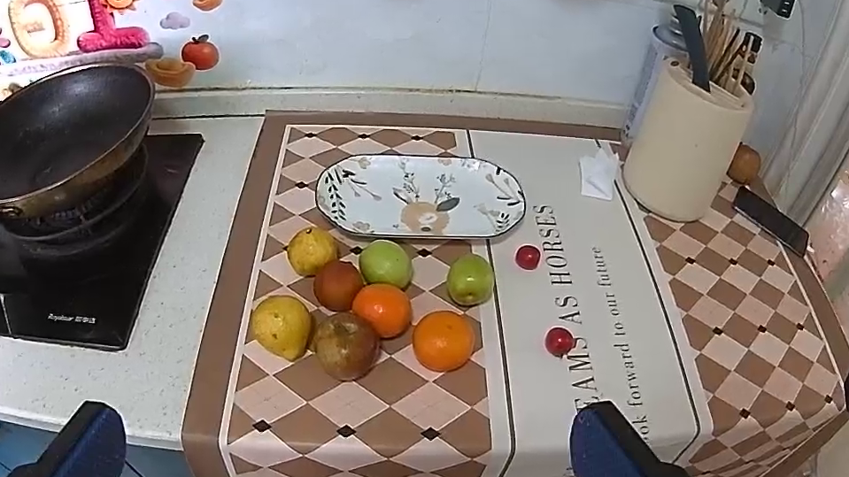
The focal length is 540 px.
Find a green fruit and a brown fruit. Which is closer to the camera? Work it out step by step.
Green fruit: pixel (383, 262), depth ≈ 59.9 cm
Brown fruit: pixel (343, 342), depth ≈ 52.0 cm
Depths: 52.0 < 59.9
Answer: brown fruit
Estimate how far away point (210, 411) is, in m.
0.52
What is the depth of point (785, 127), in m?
0.75
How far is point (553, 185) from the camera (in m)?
0.76
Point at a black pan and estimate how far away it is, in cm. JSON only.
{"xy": [64, 134], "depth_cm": 73.7}
